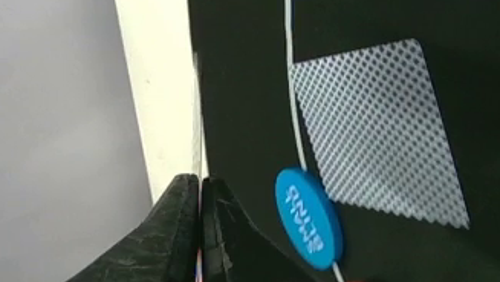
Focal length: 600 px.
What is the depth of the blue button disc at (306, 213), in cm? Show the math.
Physical size ≈ 5.2 cm
Edges: (288, 168), (330, 270)
Apparent size = √((330 − 288)² + (270 − 168)²) = 110 px
Depth = focal length × physical size / apparent size = 600 × 5.2 / 110 = 28.4 cm
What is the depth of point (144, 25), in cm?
45.5
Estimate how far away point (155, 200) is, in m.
0.636
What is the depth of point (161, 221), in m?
0.107
